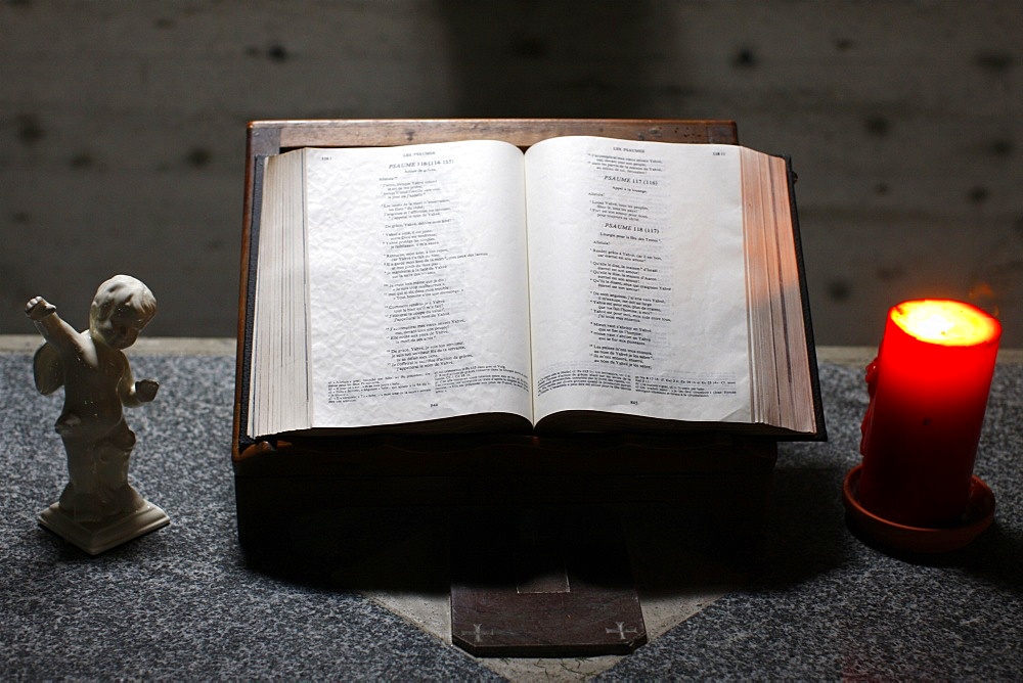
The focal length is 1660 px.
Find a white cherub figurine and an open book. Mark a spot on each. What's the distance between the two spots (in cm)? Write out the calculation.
White cherub figurine: pixel (96, 414), depth ≈ 98.3 cm
Open book: pixel (529, 288), depth ≈ 100.0 cm
Offset across the image ≈ 26.8 cm
Depth offset = 100.0 - 98.3 = 1.7 cm
Distance = √(offset across the image² + depth offset²) = √(26.8² + 1.7²) = 26.9 cm
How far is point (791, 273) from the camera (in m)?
1.016
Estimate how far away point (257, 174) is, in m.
1.054
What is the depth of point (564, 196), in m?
1.016
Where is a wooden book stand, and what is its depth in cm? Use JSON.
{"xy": [494, 458], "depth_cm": 99.5}
